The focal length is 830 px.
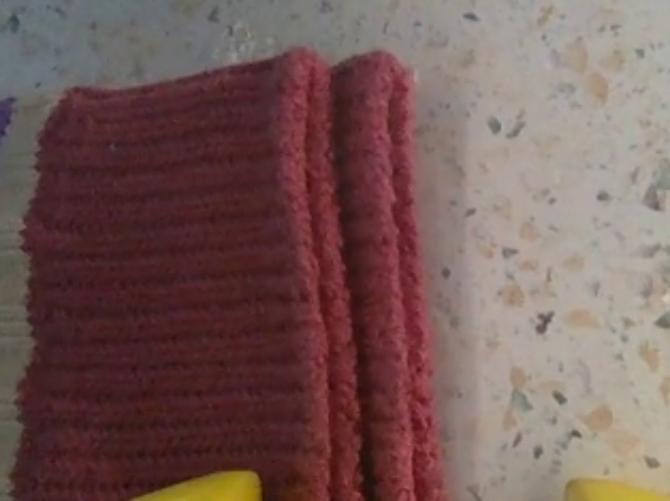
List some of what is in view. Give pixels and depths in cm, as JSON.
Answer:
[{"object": "dark red cuff", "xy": [188, 348], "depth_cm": 10.2}]

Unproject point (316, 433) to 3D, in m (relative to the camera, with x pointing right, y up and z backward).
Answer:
(-0.002, -0.021, -0.095)

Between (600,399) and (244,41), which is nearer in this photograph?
(600,399)

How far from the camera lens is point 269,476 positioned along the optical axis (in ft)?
0.313

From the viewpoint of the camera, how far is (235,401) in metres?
0.099

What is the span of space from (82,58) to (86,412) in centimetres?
5.7

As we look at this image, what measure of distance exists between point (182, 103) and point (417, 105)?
31mm

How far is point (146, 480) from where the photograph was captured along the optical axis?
10.1cm

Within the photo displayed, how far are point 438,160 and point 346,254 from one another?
1.9cm

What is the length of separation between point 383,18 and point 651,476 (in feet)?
0.226

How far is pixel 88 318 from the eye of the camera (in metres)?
0.107

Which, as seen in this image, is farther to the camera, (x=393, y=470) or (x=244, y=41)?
(x=244, y=41)

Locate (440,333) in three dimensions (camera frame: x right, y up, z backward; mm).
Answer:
(13, -10, -104)

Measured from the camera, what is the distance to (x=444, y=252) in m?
0.106

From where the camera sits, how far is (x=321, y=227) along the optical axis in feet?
0.325

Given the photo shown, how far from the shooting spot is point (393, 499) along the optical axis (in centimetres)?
9.4

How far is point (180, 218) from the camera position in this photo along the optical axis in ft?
0.343
